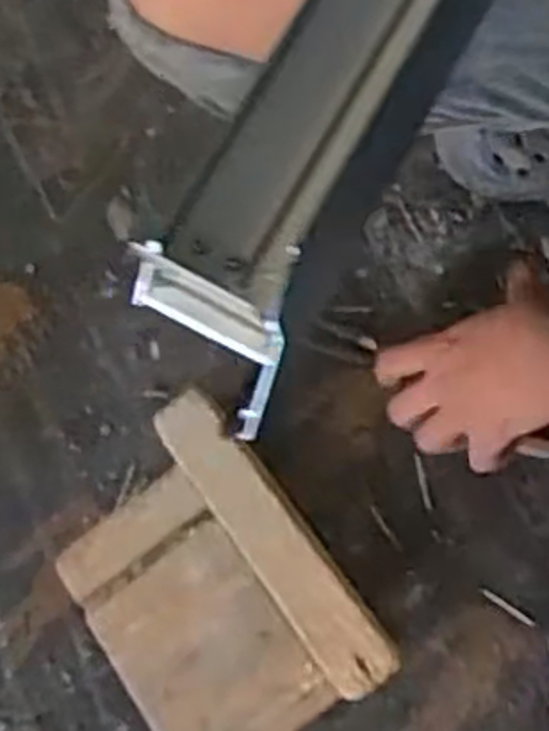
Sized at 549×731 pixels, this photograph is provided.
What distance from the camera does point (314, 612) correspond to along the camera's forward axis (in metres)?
0.637

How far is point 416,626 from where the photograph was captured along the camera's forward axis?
70.8 cm

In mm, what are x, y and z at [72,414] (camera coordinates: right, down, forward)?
(-137, 30, 749)

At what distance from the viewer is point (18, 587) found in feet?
2.421

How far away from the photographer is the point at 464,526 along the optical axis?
28.03 inches

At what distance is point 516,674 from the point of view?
2.270 feet

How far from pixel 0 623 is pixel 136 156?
329 mm

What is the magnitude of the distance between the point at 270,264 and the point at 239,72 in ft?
0.416

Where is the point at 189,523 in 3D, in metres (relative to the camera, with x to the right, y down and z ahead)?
(-0.050, 0.093, 0.676)

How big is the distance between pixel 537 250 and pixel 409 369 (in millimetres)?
145

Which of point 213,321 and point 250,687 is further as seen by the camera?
point 250,687

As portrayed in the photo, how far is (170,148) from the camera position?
2.572ft

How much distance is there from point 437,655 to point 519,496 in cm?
11.1

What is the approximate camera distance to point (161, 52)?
428 mm

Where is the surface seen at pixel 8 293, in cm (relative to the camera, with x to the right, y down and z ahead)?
(-18.9, -5.4, 77.4)

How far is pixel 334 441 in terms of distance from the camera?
72.9 cm

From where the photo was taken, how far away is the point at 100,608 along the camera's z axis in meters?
0.680

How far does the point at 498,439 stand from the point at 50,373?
31.6 centimetres

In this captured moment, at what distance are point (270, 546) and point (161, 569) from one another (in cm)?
7.2
